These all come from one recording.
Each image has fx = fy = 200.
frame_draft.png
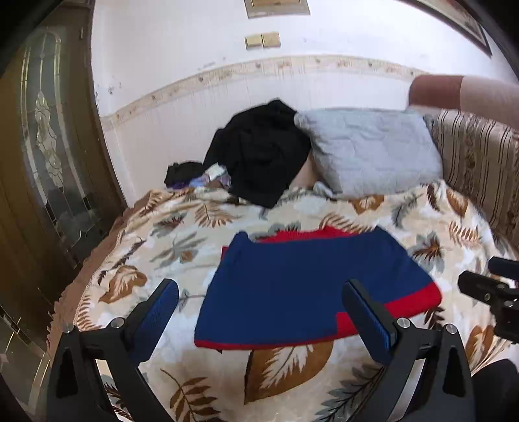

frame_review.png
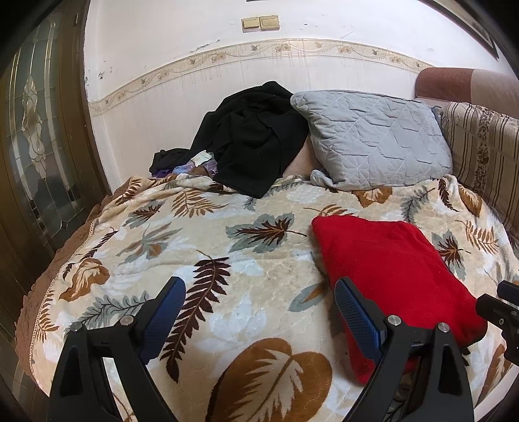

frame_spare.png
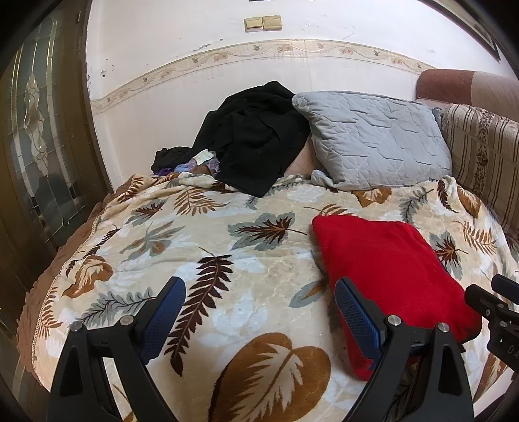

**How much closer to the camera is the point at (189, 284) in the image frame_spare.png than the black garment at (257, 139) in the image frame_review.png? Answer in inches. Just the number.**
11.1

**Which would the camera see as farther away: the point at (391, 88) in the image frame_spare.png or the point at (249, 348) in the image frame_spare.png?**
point at (391, 88) in the image frame_spare.png

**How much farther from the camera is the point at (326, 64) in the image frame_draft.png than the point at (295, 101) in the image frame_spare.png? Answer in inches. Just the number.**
6.3

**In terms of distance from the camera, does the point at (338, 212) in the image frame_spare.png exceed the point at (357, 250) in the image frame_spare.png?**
yes

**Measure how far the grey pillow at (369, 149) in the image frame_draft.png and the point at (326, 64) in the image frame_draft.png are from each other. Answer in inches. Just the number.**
22.1

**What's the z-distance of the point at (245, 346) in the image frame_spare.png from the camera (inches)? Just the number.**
8.0

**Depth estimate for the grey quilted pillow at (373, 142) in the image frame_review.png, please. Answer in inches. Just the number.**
18.2

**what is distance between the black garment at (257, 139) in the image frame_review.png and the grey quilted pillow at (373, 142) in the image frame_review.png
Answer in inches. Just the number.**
13.7

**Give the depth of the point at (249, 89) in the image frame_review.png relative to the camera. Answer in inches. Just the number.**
26.6

